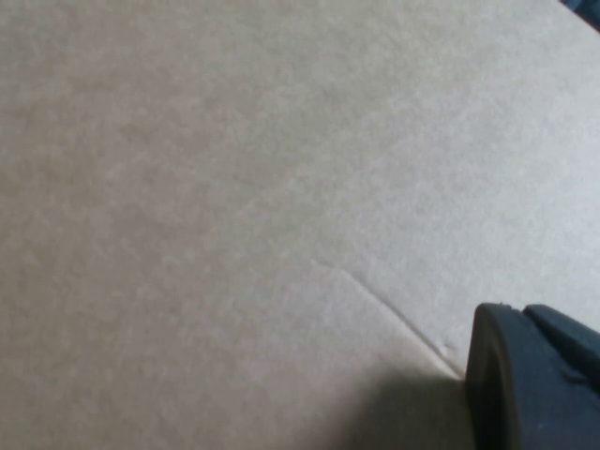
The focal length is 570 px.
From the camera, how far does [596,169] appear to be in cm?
15.8

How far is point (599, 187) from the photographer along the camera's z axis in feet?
0.51

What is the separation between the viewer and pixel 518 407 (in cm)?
7.7

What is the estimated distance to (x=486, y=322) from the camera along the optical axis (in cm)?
10.8
